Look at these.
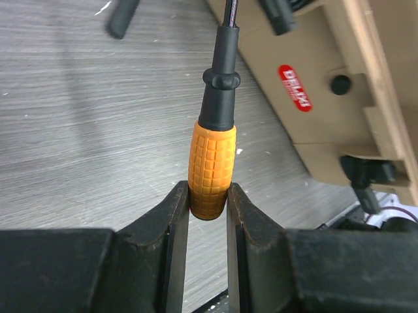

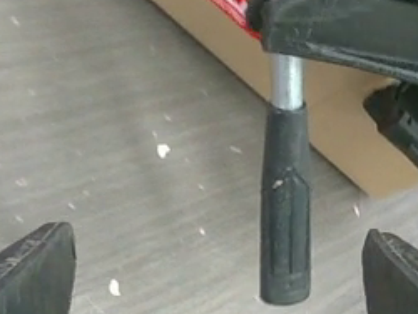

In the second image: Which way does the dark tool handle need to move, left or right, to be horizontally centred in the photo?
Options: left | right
left
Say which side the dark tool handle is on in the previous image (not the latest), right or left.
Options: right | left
left
